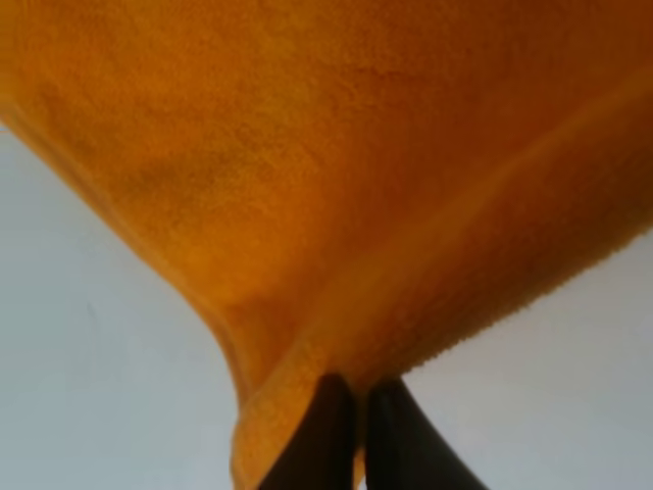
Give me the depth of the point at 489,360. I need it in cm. 18.3 cm.
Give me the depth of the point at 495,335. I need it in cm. 18.1 cm.
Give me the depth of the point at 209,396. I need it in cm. 21.0 cm.
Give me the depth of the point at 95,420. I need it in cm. 22.4 cm.
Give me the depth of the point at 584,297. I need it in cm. 17.3 cm.
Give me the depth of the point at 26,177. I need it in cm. 22.1 cm.
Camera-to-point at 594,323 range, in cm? 17.3 cm.
